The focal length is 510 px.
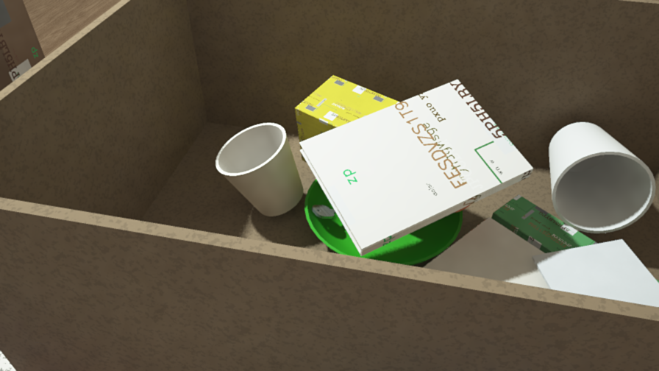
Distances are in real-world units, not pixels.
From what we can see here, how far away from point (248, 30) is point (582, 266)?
0.444 meters

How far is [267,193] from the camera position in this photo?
53.4 centimetres

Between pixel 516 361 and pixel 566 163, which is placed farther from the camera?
pixel 566 163

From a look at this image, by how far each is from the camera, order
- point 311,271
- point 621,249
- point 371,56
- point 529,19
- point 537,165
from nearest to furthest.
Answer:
point 311,271, point 621,249, point 529,19, point 371,56, point 537,165

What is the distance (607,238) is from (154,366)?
0.479 metres

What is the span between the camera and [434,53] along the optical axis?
1.905 feet

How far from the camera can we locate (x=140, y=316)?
319 mm

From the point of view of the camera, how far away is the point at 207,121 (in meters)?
0.714

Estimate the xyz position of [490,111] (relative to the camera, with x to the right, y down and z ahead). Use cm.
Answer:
(19.4, -8.9, 61.4)

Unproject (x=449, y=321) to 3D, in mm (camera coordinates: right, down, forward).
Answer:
(61, 69, 257)

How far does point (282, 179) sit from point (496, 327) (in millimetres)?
319

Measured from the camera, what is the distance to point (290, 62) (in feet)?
2.054

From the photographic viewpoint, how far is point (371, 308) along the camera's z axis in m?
0.264

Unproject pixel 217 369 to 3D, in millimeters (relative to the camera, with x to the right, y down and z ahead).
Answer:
(-76, 124, 344)

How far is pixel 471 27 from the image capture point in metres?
0.553

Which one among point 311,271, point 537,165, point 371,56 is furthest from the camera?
point 537,165

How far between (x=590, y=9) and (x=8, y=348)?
0.610m

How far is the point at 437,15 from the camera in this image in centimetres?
55.2

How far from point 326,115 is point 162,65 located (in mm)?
200

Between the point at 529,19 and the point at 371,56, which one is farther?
the point at 371,56

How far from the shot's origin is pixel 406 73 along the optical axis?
1.982 feet

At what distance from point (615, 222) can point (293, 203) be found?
1.099ft
